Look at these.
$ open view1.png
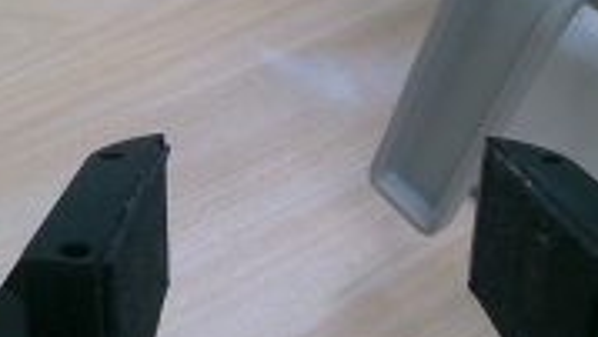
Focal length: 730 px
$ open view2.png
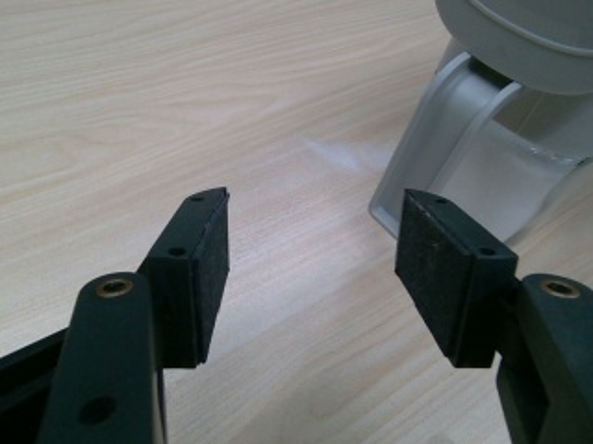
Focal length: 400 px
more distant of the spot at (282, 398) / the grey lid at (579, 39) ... spot at (282, 398)
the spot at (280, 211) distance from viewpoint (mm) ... 201
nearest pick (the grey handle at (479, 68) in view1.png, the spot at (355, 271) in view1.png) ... grey handle at (479, 68) in view1.png
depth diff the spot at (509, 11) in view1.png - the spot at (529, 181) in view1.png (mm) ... 35
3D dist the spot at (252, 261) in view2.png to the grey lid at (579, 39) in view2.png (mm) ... 136
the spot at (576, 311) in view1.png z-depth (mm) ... 84
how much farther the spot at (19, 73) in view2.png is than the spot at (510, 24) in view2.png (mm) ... 124
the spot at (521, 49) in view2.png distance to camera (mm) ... 116
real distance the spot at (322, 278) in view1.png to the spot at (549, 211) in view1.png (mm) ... 96
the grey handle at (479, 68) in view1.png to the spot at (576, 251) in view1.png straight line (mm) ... 63
